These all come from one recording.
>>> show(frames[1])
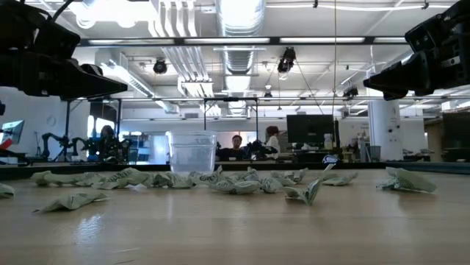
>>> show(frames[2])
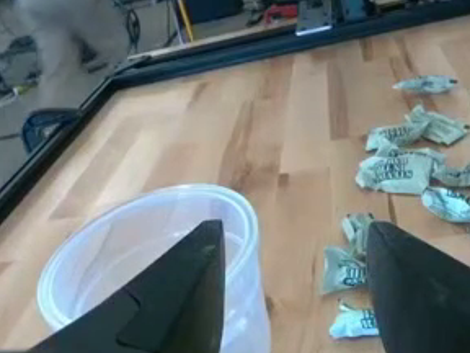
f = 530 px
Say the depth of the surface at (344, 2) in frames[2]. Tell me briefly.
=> I'd say 53.1 centimeters.
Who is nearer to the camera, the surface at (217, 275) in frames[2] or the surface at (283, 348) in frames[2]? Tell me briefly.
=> The surface at (217, 275) in frames[2].
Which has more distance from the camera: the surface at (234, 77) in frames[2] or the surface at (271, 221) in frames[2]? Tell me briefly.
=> The surface at (234, 77) in frames[2] is deeper.
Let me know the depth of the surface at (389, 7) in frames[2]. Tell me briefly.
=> 53.9 centimeters or so.
